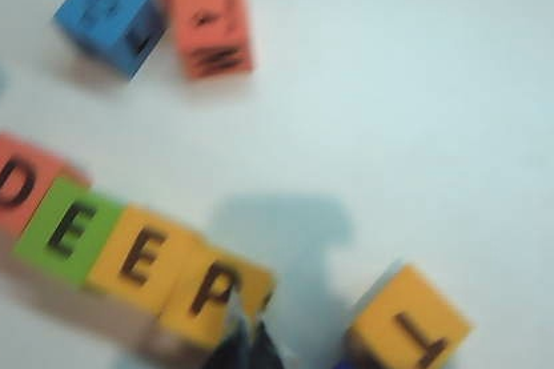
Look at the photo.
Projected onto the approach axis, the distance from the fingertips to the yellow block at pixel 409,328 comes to 16.4 centimetres.
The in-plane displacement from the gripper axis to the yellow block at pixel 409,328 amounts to 6.4 centimetres right and 20.7 centimetres down.
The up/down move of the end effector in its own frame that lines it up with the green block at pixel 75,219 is 17.3 centimetres down.
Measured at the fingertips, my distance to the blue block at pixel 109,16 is 36.0 centimetres.
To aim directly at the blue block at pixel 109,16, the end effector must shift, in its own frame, down.
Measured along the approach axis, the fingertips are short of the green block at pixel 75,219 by 21.2 centimetres.
